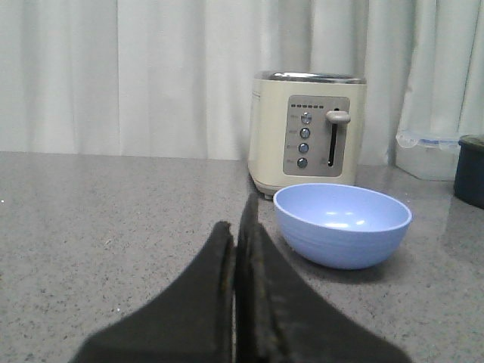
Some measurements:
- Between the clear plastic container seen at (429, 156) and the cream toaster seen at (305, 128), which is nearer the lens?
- The cream toaster is closest.
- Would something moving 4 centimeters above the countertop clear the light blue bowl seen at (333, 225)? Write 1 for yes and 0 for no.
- 0
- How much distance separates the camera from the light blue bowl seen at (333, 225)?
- The depth is 42.4 centimeters.
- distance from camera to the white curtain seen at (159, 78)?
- I'd say 73.5 centimeters.
